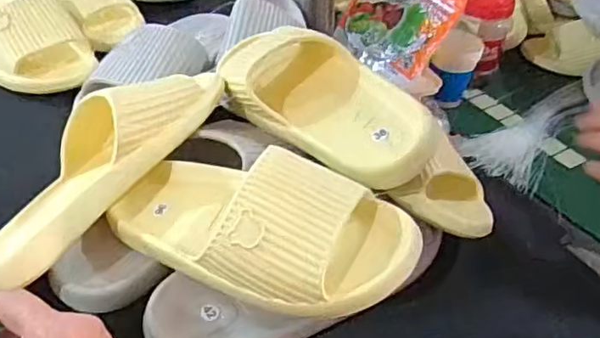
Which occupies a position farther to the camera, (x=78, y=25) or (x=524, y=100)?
(x=524, y=100)

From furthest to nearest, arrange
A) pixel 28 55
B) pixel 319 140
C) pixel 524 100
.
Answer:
pixel 524 100 → pixel 28 55 → pixel 319 140

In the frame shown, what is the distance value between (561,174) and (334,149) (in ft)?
1.508

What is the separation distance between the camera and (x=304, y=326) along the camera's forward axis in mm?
419

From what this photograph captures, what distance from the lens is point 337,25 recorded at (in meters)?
0.851

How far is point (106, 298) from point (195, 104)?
0.172 m

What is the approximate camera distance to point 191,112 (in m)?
0.496

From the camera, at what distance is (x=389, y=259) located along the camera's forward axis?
1.279 feet

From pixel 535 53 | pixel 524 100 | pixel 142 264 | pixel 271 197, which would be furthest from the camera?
pixel 535 53

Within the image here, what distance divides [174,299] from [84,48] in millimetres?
392

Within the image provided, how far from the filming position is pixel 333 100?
1.698ft

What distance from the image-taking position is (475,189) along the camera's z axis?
1.682 feet

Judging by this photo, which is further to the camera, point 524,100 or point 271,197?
point 524,100

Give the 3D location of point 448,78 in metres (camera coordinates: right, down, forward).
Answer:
(0.218, -0.133, 0.873)

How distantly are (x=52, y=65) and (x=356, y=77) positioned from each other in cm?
36.8

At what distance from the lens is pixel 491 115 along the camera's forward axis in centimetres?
90.3

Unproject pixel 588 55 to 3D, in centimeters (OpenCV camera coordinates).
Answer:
(47.2, -18.6, 97.4)

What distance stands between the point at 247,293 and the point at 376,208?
0.106 meters

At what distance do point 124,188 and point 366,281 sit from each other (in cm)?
20.1

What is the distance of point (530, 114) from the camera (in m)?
0.889

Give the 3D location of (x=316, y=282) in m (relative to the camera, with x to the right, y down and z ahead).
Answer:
(0.010, 0.070, 0.369)

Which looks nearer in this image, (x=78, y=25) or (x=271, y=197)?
(x=271, y=197)

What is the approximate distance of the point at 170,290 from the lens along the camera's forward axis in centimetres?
42.6
